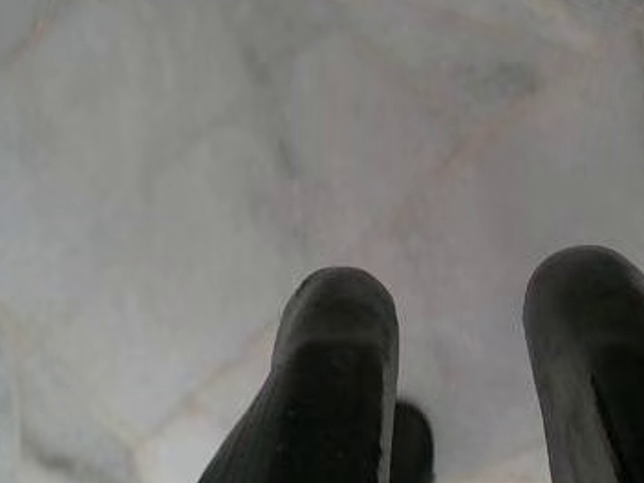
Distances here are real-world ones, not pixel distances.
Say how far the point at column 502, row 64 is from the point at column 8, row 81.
around 42.3 cm
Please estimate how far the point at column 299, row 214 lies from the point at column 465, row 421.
around 22.9 cm
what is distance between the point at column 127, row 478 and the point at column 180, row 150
around 28.1 cm
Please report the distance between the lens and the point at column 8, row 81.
around 66.9 cm
